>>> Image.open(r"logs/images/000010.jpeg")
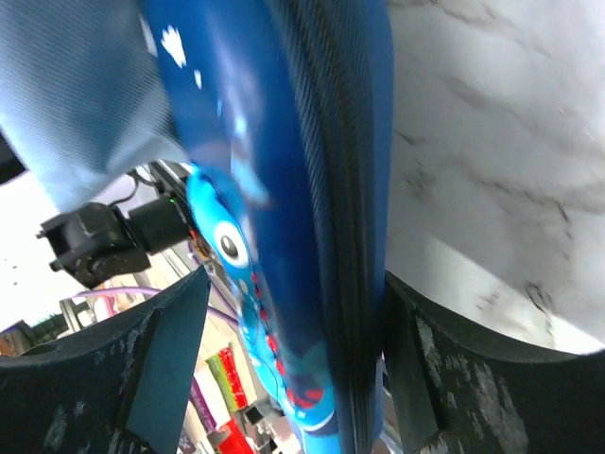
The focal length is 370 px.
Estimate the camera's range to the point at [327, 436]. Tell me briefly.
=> Approximately 5.3 inches.
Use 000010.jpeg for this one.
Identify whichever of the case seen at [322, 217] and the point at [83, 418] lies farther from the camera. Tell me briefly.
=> The case seen at [322, 217] sits farther back.
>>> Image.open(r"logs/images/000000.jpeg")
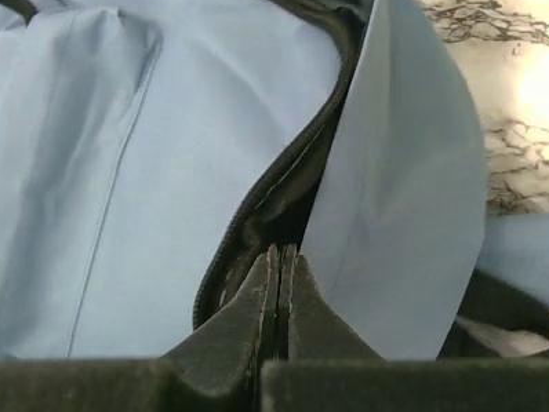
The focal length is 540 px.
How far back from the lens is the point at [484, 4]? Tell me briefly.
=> It's about 11.1 inches away.
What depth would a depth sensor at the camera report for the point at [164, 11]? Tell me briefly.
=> That's 9.7 inches.
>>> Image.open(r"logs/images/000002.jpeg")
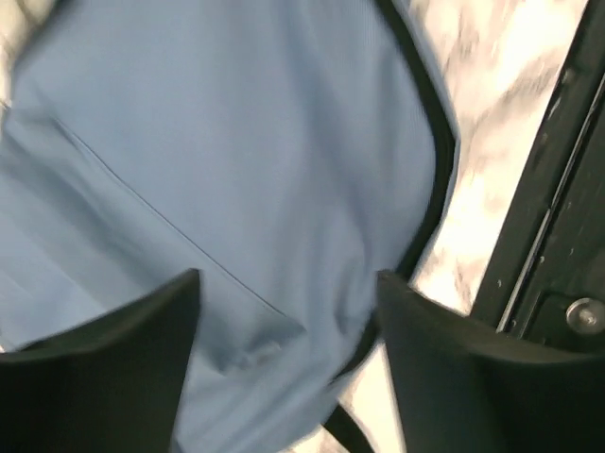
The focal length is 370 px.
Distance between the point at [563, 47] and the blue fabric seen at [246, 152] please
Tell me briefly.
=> roughly 9.6 inches
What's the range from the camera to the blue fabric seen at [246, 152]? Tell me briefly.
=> About 8.2 inches.
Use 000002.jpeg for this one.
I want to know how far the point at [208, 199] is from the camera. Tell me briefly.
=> The depth is 8.8 inches.
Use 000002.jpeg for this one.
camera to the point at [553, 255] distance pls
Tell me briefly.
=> Somewhere near 11.7 inches.
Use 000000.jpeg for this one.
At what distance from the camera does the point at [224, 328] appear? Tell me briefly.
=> It's roughly 3.7 inches from the lens.
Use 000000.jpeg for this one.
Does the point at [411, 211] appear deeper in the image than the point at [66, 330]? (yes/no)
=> no
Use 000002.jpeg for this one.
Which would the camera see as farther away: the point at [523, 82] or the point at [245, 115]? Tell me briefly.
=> The point at [523, 82] is more distant.
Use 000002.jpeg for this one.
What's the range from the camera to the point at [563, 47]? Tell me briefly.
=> It's about 10.4 inches away.
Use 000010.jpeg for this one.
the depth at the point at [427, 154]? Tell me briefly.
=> It's about 5.7 inches away.
